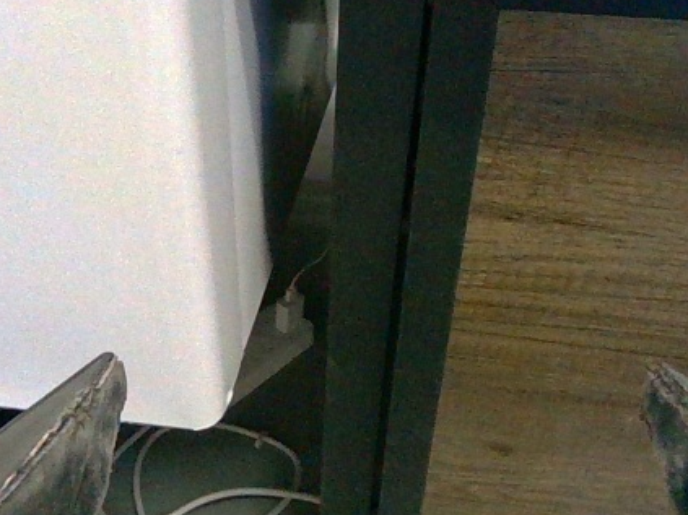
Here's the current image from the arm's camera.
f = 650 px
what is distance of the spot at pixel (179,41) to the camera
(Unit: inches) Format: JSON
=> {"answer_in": 9.4}
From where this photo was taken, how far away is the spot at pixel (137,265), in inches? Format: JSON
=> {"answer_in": 11.5}
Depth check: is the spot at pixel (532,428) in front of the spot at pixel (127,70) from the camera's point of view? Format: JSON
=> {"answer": false}
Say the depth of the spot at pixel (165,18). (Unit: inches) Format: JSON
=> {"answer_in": 9.2}
